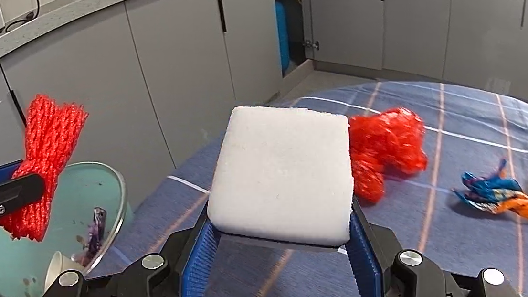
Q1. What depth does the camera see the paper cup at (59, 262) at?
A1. 0.273 m

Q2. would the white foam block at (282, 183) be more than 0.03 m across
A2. yes

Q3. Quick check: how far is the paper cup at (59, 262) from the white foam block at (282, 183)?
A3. 0.357 m

